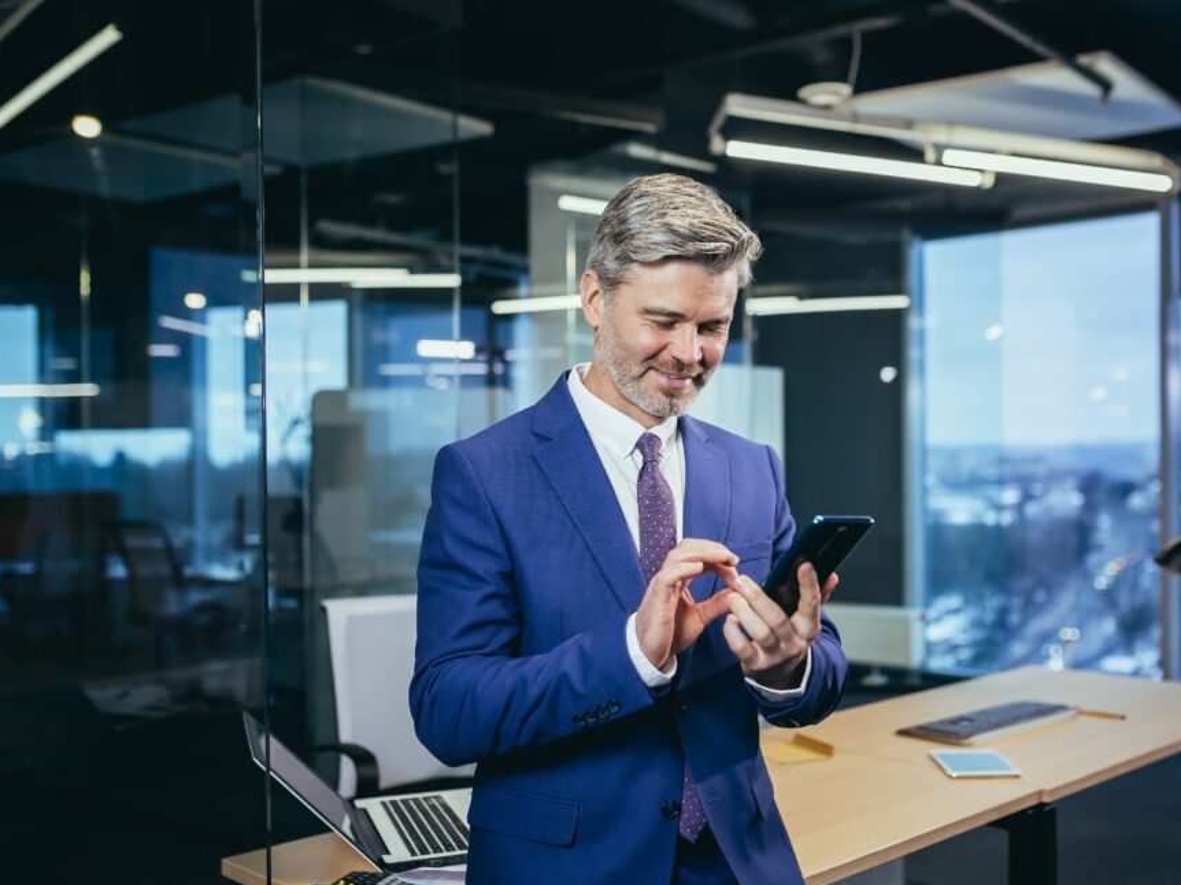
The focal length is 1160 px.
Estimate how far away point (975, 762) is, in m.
2.650
